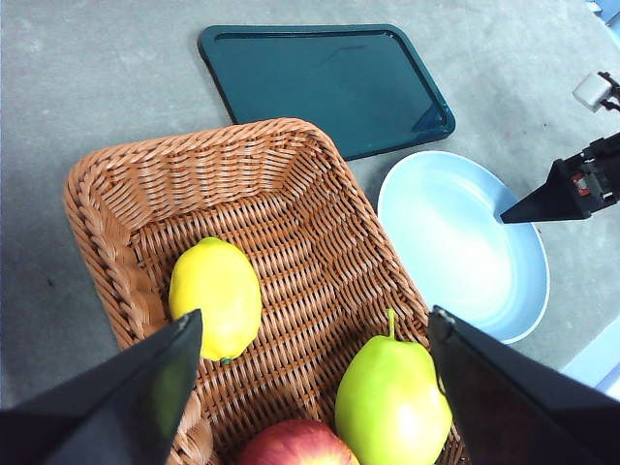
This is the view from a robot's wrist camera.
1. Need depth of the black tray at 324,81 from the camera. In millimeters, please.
467 mm
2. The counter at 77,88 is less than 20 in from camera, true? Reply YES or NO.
YES
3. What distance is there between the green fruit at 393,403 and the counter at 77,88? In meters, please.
0.336 m
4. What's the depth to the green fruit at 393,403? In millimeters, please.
263 mm
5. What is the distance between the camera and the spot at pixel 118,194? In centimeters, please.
28.8 cm
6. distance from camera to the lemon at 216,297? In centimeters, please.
26.2 cm
